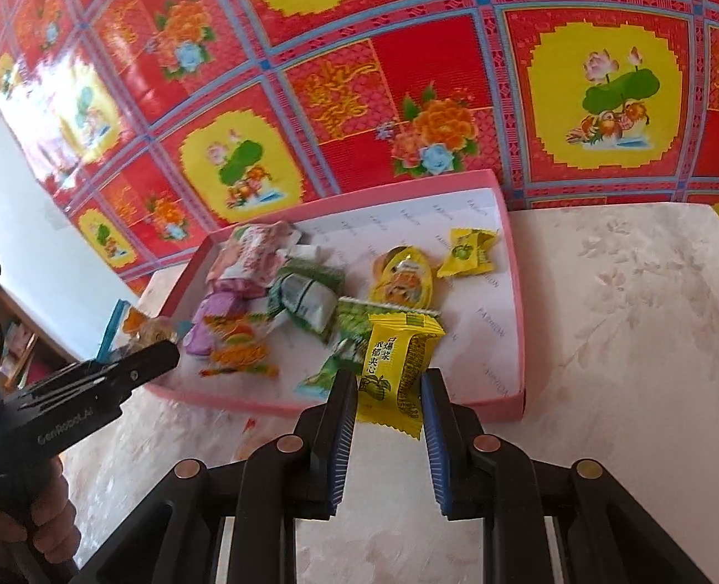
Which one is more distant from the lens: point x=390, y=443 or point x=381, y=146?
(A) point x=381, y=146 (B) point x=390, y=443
(A)
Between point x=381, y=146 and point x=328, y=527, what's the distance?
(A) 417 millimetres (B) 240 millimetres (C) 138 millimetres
(B)
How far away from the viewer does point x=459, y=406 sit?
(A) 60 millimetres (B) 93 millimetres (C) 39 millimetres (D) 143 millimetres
(B)
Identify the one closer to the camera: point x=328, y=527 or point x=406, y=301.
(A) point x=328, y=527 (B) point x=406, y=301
(A)
